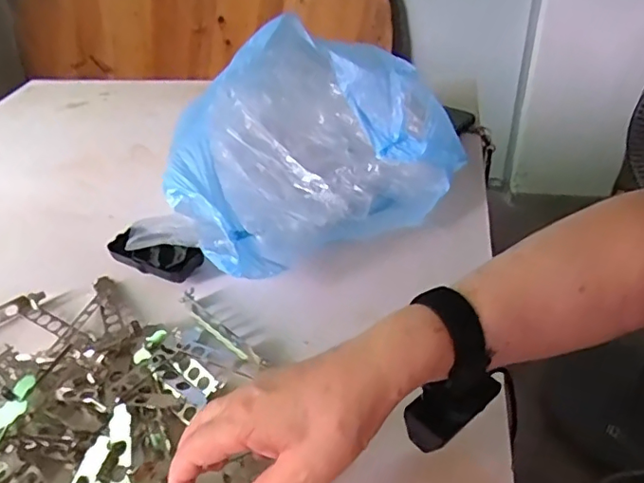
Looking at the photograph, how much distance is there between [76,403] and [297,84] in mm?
437

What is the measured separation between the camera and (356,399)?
0.302 meters

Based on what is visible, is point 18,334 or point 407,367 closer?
point 407,367

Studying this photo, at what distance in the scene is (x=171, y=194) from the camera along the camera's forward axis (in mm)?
544

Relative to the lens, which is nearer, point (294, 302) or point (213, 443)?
point (213, 443)

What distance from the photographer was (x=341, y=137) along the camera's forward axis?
62.3cm

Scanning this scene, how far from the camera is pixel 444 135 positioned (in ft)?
1.859

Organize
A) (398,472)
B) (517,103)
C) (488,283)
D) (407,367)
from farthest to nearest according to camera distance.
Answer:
1. (517,103)
2. (398,472)
3. (488,283)
4. (407,367)

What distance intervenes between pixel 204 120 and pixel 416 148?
24.8 centimetres

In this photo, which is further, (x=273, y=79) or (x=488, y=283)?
(x=273, y=79)

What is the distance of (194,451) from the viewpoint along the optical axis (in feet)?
1.097

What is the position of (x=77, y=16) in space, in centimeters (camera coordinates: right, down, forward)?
(-69.1, -63.4, 152.5)

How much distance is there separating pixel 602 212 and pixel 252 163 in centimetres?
35.8

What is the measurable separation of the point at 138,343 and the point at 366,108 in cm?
34.1

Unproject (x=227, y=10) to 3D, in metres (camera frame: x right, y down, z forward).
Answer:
(-0.271, -0.658, 1.544)

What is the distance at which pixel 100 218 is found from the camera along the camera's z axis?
703mm

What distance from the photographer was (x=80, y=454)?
42.0cm

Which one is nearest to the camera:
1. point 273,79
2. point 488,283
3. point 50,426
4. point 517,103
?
point 488,283

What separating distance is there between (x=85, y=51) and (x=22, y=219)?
3.420ft

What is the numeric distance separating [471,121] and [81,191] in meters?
0.574

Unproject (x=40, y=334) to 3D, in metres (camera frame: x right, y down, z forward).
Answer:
(-0.277, 0.092, 0.528)

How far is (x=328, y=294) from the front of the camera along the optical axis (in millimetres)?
550

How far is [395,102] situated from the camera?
1.925ft
